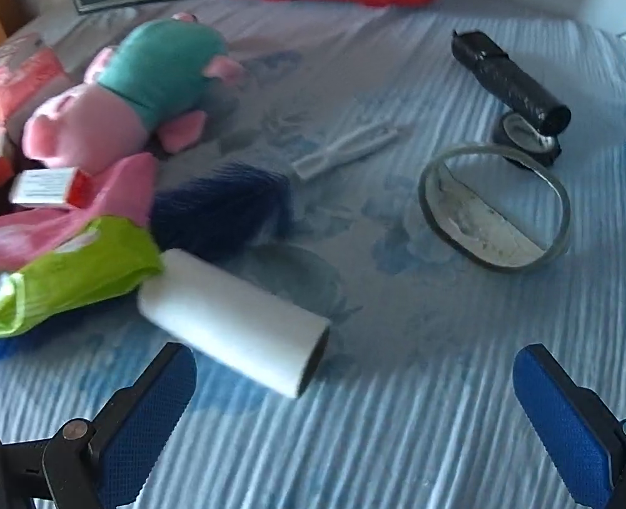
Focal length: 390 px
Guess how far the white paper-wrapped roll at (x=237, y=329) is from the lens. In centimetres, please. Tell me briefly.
Looking through the camera, the white paper-wrapped roll at (x=237, y=329) is about 17.9 cm away.
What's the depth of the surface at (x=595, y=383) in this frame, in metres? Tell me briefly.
The surface at (x=595, y=383) is at a depth of 0.182 m.
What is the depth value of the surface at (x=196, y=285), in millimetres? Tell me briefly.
The camera sees the surface at (x=196, y=285) at a depth of 189 mm.
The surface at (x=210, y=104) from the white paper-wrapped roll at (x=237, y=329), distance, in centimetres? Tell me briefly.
distance from the surface at (x=210, y=104) to the white paper-wrapped roll at (x=237, y=329) is roughly 22.1 cm
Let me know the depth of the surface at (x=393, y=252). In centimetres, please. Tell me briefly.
The estimated depth of the surface at (x=393, y=252) from the camera is 23.6 cm.
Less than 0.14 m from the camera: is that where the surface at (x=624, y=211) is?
No
